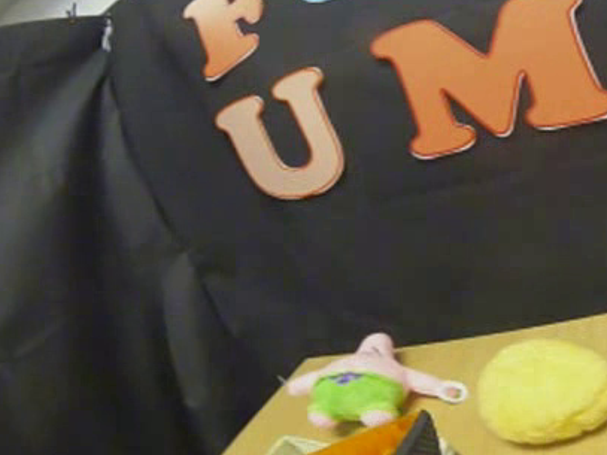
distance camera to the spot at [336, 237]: 95.2 cm
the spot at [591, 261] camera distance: 70.0 cm
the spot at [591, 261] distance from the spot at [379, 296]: 41.5 cm
